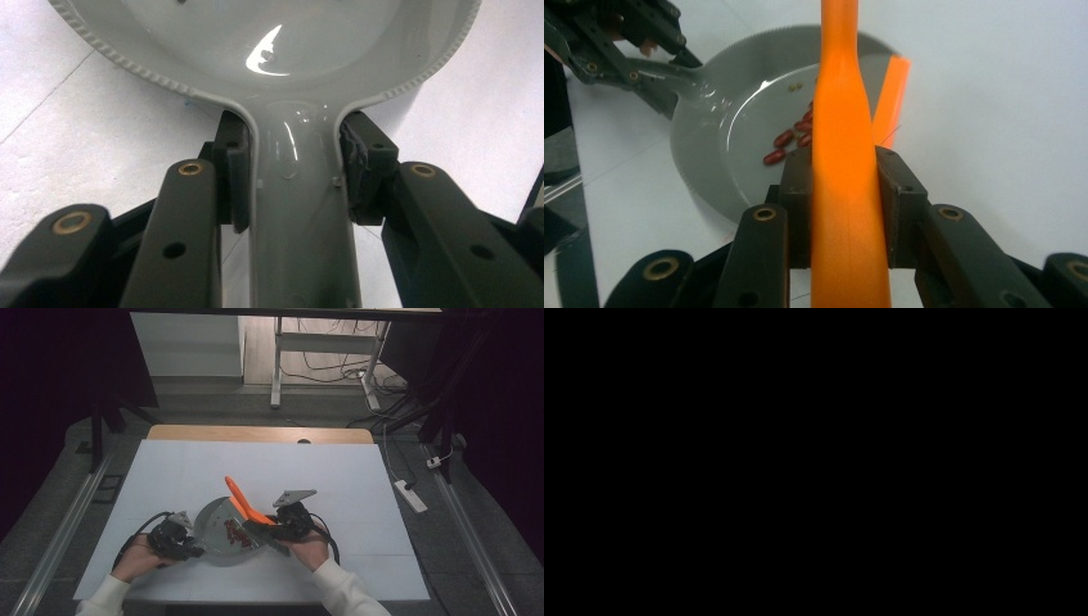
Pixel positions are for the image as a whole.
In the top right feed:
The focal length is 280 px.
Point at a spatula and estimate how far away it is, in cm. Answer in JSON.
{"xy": [842, 160], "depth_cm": 9.1}
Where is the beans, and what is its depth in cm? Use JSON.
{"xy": [785, 143], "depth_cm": 20.9}
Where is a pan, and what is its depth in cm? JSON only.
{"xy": [724, 154], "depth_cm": 21.6}
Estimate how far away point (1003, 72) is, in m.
0.22
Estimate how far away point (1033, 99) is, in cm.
19.9
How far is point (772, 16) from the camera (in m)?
0.31
